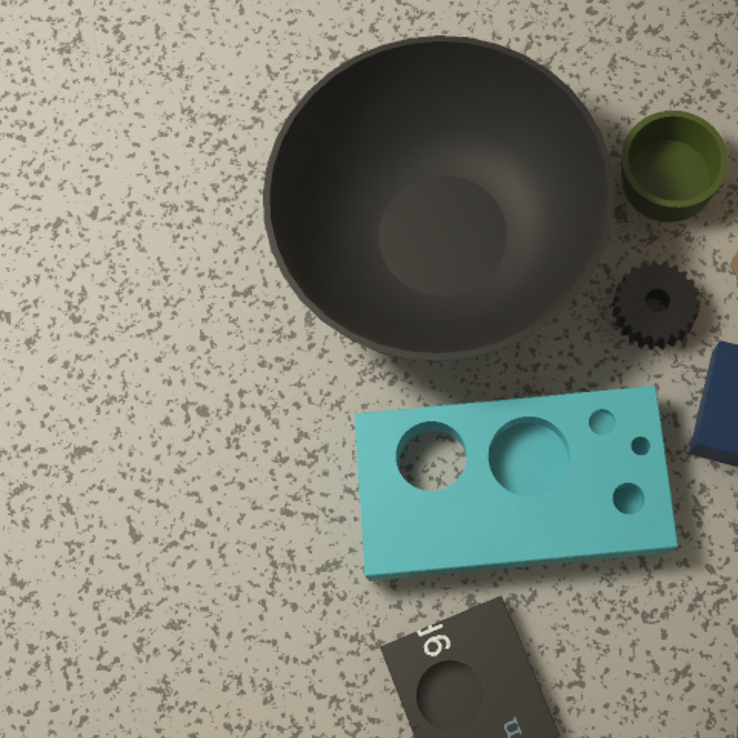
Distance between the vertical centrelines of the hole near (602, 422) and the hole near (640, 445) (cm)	2 cm
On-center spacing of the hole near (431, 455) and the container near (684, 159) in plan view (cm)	18 cm
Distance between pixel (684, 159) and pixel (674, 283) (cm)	7 cm
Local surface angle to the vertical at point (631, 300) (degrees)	90 deg
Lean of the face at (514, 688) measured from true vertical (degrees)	90 deg
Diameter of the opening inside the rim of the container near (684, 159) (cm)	4 cm
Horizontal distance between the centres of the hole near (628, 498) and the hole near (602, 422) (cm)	4 cm
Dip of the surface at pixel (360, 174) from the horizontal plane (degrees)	37 deg
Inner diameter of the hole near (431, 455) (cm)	3 cm
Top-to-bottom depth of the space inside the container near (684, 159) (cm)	2 cm
